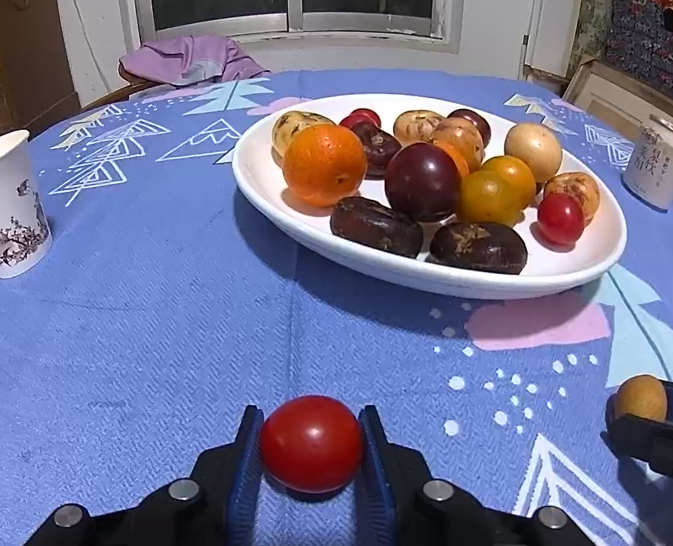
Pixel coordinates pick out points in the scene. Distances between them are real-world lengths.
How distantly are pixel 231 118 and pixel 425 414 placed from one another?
1.152ft

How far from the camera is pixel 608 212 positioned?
8.03 inches

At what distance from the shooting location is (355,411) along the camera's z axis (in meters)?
0.14

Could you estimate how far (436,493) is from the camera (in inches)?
2.83

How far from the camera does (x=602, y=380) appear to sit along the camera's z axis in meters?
0.15

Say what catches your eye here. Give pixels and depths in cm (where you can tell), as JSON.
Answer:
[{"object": "purple cloth", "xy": [190, 59], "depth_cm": 88.1}, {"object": "white oval plate", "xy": [590, 262]}, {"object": "red tomato", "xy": [310, 443], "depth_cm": 9.6}]

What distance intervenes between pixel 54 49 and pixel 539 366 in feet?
4.79

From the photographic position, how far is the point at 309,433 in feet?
0.32

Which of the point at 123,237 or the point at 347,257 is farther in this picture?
the point at 123,237

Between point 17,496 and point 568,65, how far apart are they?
184.3 cm

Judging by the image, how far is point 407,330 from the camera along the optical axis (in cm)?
16.7

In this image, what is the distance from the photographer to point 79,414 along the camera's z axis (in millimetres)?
125

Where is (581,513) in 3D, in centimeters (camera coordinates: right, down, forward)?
(9.6, 8.5, 10.2)

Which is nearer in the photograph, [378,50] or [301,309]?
[301,309]

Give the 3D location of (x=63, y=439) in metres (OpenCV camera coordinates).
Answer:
(-0.109, 0.064, 0.115)

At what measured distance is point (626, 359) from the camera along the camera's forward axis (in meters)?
0.16

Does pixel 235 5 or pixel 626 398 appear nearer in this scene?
pixel 626 398
